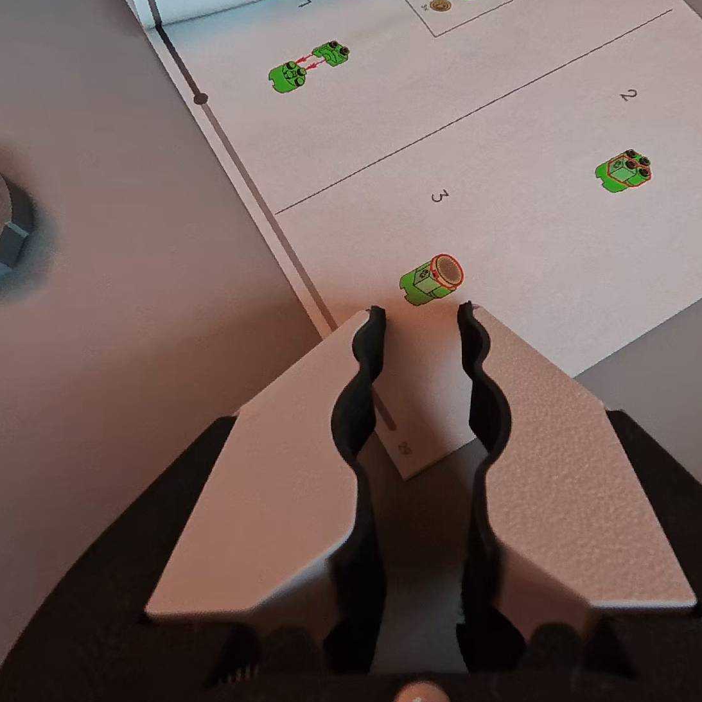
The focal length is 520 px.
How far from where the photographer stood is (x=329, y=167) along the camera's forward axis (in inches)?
6.96

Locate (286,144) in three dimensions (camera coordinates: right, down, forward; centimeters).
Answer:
(-2.0, -7.0, 18.3)

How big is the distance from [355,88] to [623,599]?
7.05 inches

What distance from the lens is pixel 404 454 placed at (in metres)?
0.14

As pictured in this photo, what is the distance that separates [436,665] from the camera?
126 millimetres

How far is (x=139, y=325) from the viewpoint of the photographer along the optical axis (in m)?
0.17

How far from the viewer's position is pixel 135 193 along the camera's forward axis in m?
0.19

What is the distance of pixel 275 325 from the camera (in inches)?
6.41

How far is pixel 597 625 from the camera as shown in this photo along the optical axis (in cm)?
5.9

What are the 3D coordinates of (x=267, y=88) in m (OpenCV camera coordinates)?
(-0.028, -0.093, 0.191)

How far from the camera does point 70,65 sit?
8.20 inches

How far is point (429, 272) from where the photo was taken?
15.9 centimetres

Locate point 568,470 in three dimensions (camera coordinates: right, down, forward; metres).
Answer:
(0.035, 0.019, 0.078)
